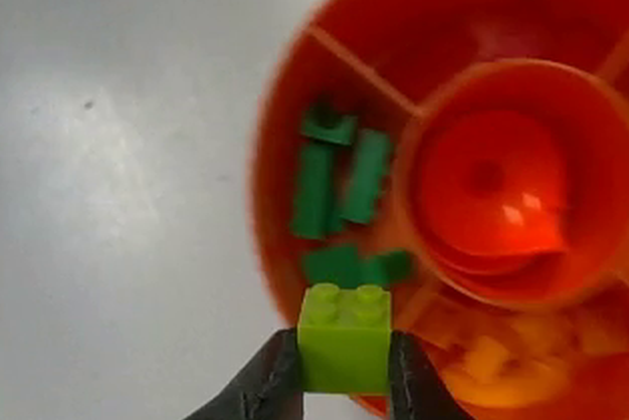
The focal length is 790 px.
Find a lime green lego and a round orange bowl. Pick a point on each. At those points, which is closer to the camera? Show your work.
Lime green lego: at (346, 324), depth ≈ 14.3 cm
Round orange bowl: at (547, 19), depth ≈ 26.0 cm
Depths: 14.3 < 26.0
Closer to the camera: lime green lego
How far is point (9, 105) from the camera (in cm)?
32.2
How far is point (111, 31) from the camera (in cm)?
31.8
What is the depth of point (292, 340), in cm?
13.8
